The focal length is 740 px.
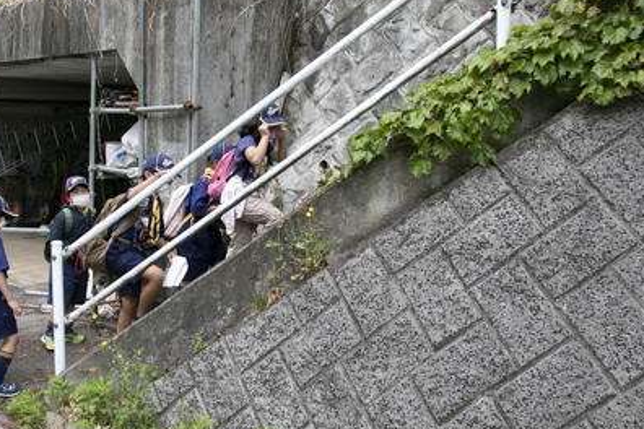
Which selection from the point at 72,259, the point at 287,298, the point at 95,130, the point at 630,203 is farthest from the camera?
the point at 95,130

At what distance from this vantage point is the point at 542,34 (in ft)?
11.3

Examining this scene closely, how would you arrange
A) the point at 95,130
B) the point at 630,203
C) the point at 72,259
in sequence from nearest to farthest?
1. the point at 630,203
2. the point at 72,259
3. the point at 95,130

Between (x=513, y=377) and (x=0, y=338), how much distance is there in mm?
3583

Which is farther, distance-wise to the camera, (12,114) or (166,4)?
(12,114)

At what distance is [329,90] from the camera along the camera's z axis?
6687mm

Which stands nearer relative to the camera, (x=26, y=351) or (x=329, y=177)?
(x=329, y=177)

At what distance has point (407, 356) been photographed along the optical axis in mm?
3539

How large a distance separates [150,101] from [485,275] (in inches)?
166

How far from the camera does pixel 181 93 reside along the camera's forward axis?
21.4 ft

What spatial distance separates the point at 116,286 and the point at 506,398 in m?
2.33

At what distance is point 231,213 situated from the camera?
17.1ft

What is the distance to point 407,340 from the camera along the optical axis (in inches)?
140

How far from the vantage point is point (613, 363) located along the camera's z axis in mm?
3151

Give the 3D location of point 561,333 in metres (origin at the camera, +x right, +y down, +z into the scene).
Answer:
(1.00, 0.50, 3.26)

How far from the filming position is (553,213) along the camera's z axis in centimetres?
336

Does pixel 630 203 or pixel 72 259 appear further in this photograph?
pixel 72 259

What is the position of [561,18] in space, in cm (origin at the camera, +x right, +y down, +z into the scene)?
(110, -91, 349)

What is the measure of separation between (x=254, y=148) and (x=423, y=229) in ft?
6.40

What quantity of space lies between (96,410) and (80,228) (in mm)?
2072

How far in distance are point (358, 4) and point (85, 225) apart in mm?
3124

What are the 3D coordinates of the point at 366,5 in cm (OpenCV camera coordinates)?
(40, -188, 665)

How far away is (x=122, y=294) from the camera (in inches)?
221
